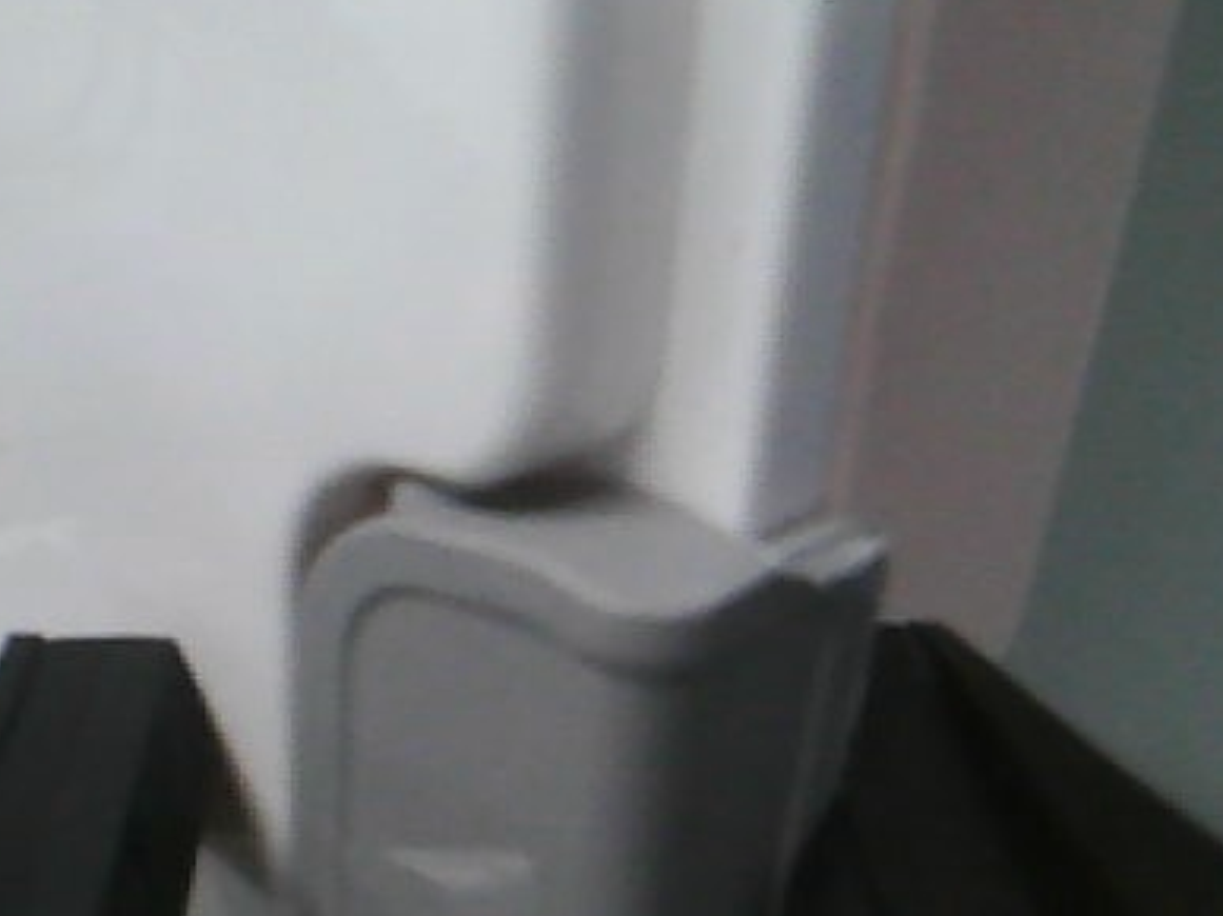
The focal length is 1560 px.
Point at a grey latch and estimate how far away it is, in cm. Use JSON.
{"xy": [551, 819], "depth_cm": 8.7}
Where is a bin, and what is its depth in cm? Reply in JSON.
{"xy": [140, 77], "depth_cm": 9.4}
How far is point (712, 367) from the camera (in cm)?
8.4
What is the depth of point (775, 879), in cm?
9.3
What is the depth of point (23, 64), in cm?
10.2
